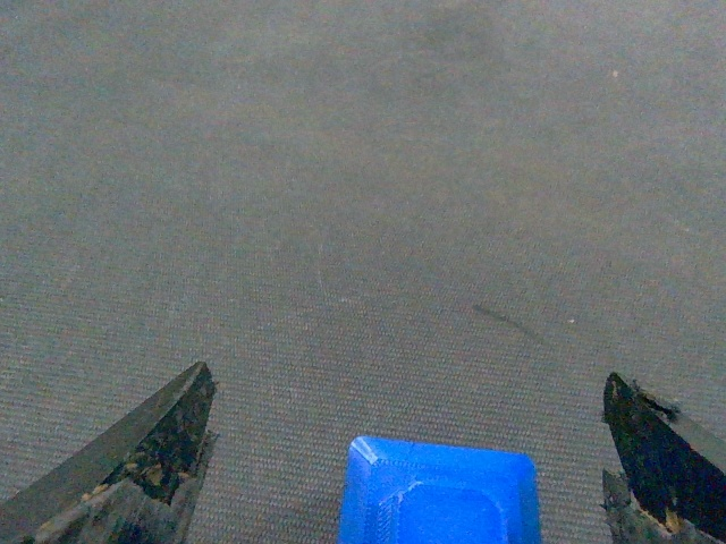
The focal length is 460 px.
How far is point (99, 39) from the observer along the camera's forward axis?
354mm

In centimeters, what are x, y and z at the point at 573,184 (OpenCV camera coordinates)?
(11.6, -5.8, 26.6)

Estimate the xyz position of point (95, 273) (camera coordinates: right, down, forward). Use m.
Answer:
(-0.130, -0.004, 0.214)

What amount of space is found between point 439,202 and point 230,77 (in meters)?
0.189

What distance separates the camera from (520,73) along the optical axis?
34.8 centimetres

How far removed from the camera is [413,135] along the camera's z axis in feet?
0.951

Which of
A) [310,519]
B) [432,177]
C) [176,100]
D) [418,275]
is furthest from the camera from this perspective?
[176,100]

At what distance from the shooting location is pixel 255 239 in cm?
22.9

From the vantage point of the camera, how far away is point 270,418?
0.175 m

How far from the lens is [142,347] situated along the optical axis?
0.192m

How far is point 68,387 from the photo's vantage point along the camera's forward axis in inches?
7.13

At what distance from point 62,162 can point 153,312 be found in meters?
0.132

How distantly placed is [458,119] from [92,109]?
0.787 feet

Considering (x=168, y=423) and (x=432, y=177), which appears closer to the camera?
(x=168, y=423)

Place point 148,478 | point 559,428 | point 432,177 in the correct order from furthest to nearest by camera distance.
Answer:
point 432,177
point 559,428
point 148,478

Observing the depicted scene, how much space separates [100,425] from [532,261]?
20.1 cm

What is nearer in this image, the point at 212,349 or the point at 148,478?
the point at 148,478

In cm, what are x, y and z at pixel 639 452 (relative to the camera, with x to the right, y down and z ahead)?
(5.1, 3.3, 8.7)

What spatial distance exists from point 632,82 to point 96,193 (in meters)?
0.375

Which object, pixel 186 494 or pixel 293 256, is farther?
pixel 293 256

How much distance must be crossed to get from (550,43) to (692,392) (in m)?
0.314

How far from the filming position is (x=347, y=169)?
26.5 cm

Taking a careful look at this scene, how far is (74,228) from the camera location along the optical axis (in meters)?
0.232
